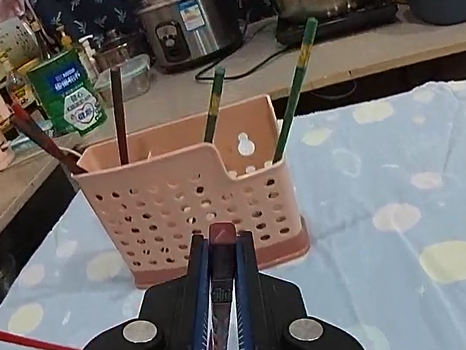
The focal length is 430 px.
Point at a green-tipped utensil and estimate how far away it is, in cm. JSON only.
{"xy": [290, 111], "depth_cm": 33.8}
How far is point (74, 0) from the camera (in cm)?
132.7
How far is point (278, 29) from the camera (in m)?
0.941
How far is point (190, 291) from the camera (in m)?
0.092
